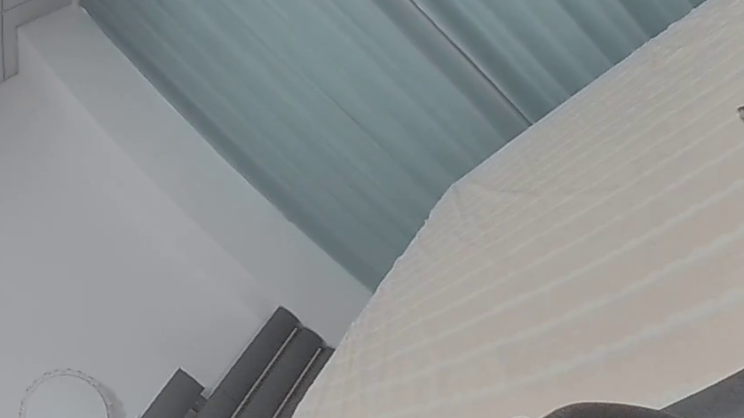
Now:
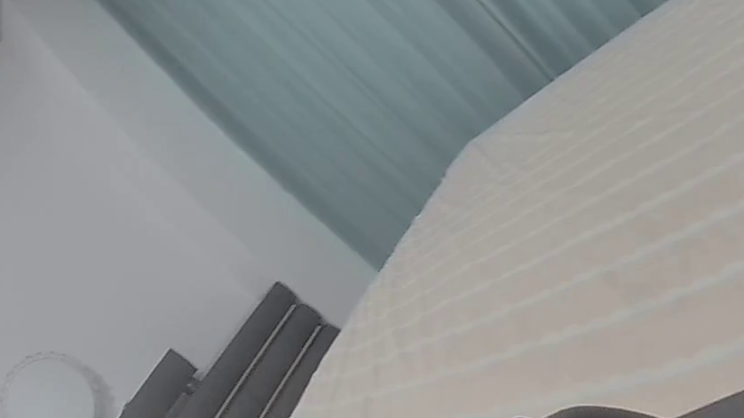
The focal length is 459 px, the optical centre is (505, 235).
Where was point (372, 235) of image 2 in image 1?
[371, 263]
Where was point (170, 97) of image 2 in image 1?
[178, 130]
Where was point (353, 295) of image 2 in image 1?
[352, 319]
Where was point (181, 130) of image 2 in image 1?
[189, 162]
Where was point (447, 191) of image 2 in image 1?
[424, 235]
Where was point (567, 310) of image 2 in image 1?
[472, 373]
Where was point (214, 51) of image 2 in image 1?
[219, 90]
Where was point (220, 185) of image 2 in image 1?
[226, 214]
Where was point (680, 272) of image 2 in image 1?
[546, 354]
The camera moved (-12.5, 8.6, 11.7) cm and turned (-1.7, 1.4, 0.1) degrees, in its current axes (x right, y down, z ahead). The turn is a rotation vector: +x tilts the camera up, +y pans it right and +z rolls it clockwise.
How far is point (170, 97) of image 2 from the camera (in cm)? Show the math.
Same point in image 1: (178, 130)
Lens distortion: too large to triangulate
Depth by eye ≈ 219.9 cm
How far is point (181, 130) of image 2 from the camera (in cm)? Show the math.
Same point in image 1: (189, 162)
Lens distortion: too large to triangulate
Depth by eye ≈ 220.1 cm
